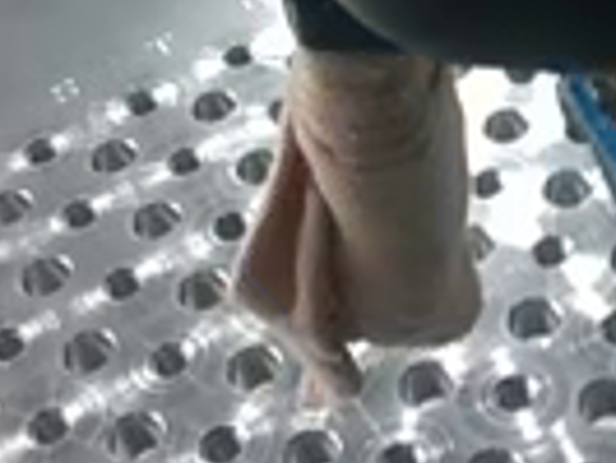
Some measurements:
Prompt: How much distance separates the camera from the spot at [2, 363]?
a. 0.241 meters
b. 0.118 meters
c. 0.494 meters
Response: a. 0.241 meters

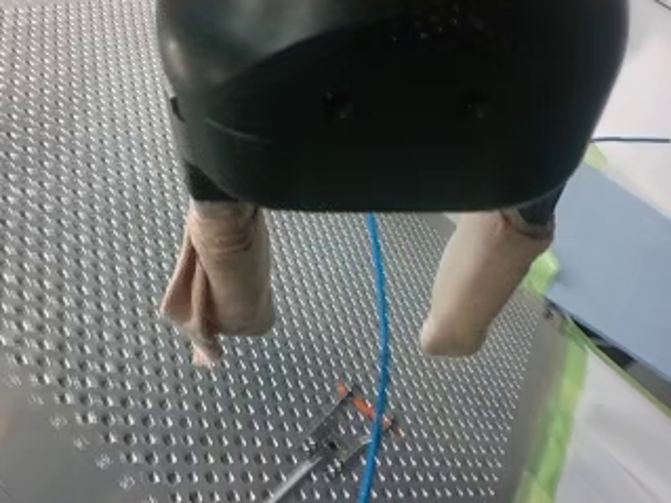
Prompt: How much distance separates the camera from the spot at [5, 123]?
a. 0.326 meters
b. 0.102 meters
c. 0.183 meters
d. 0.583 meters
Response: d. 0.583 meters

